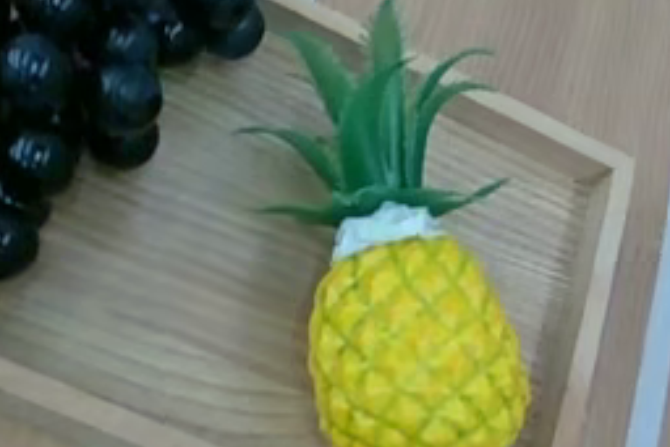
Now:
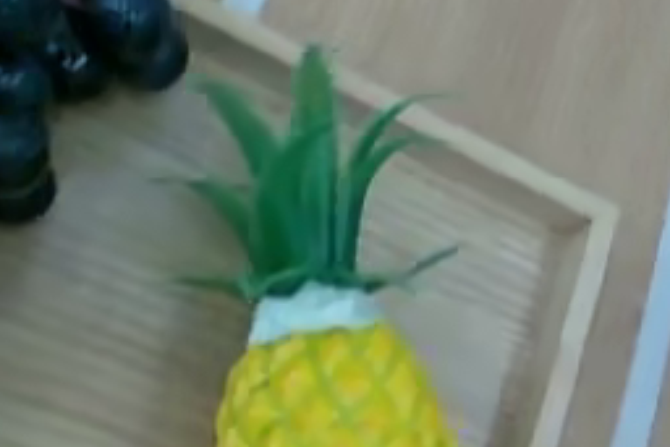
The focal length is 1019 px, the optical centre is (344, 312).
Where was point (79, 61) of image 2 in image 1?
[176, 28]
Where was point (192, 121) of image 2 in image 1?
[263, 87]
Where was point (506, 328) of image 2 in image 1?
[543, 264]
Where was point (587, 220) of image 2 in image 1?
[609, 170]
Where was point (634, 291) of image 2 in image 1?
[651, 237]
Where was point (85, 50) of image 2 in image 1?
[180, 20]
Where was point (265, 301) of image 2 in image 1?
[348, 220]
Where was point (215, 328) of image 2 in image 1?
[294, 262]
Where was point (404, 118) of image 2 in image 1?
[447, 82]
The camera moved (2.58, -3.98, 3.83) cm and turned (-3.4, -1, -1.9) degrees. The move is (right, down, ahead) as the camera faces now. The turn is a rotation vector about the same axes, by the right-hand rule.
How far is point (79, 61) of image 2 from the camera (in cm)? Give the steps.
Same point in image 1: (176, 28)
Lens distortion: small
Without the rotation = (176, 28) rotated by (3.4, 1, 1.9) degrees = (202, -43)
Disparity in x = 202 - 79 = 123 px
Pixels from centre = 202 - 344 = -142 px
Depth = (focal length · move right - pixels from centre · move ahead) / disparity = (1019 · 2.58 - (-142) · 3.83) / 123 = (2629.02 - (-543.86)) / 123 = 3172.88 / 123 = 25.8 cm
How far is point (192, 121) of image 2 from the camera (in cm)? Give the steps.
Same point in image 1: (263, 87)
Lens distortion: small
Without the rotation = (263, 87) rotated by (3.4, 1, 1.9) degrees = (288, 21)
Disparity in y = 21 - 121 = -100 px
Pixels from centre = 21 - 312 = -291 px
Depth = (focal length · move down - pixels from centre · move ahead) / disparity = (1019 · (-3.98) - (-291) · 3.83) / (-100) = (-4055.62 - (-1114.53)) / (-100) = -2941.09 / (-100) = 29.4 cm
